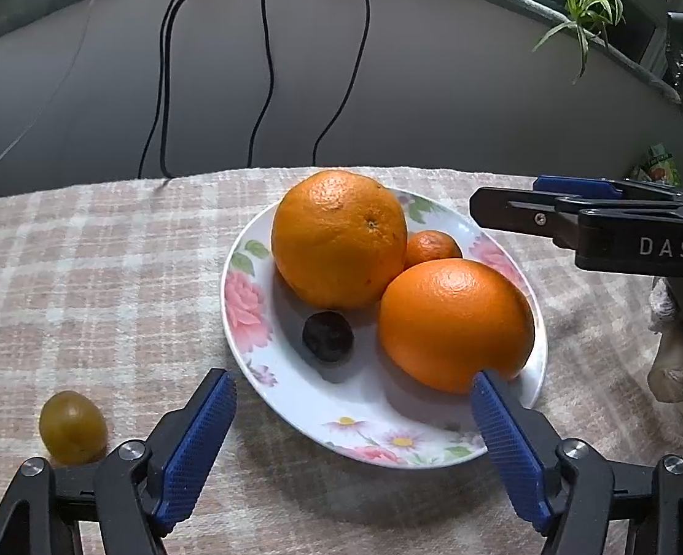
Ranking the white floral plate at pixel [238, 307] and the spot at pixel [129, 449] by depth, the farther comes out as the white floral plate at pixel [238, 307].
From the viewpoint of this photo, the dark plum at pixel [327, 335] is 0.178m away.
The distance from the camera to the spot at pixel [121, 85] is 0.307m.
Measured from the camera, the small mandarin at pixel [432, 247] is 0.206m away.
Of the spot at pixel [438, 15] and the spot at pixel [641, 384], the camera is farther from the spot at pixel [438, 15].
